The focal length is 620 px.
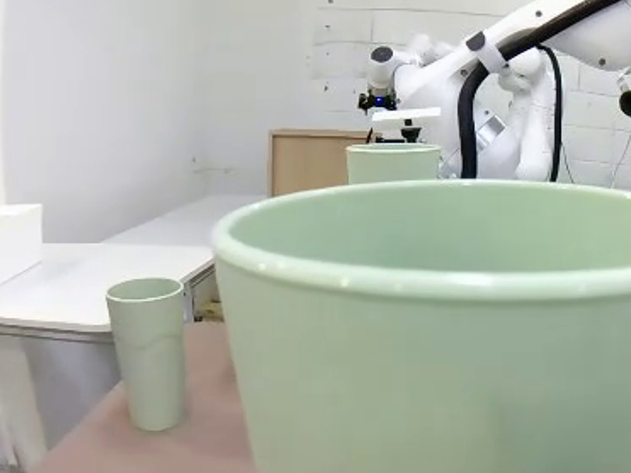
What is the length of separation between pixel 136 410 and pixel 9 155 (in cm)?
147.4

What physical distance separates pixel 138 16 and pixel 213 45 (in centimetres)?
87.5

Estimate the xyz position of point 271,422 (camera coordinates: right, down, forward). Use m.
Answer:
(-0.006, 0.024, 0.080)

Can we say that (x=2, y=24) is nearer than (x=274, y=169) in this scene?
Yes

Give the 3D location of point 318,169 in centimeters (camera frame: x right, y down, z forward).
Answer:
(0.9, -24.4, 224.4)

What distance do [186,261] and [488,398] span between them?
1.473 meters

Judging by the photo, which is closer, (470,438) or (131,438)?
(470,438)

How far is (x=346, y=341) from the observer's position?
0.215 feet

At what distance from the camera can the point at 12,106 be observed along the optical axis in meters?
1.814

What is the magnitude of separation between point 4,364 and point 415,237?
79.55 inches

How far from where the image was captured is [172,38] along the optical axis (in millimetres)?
3035

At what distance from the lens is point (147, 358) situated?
0.650m

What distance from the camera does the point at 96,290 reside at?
4.079 feet

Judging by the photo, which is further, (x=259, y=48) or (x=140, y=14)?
(x=259, y=48)

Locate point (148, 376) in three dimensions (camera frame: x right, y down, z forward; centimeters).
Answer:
(-18.7, 15.0, 65.7)

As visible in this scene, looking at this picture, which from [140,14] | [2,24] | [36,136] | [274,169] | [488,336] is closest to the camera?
[488,336]

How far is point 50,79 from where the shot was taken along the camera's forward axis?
78.84 inches

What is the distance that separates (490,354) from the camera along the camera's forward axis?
0.198ft

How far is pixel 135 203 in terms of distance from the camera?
2772 millimetres

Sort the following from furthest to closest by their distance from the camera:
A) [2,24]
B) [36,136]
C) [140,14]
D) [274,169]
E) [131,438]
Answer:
[140,14] > [274,169] > [36,136] > [2,24] > [131,438]

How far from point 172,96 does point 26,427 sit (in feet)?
6.074

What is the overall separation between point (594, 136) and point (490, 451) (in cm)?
342.2

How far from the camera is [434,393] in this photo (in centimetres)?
6.3
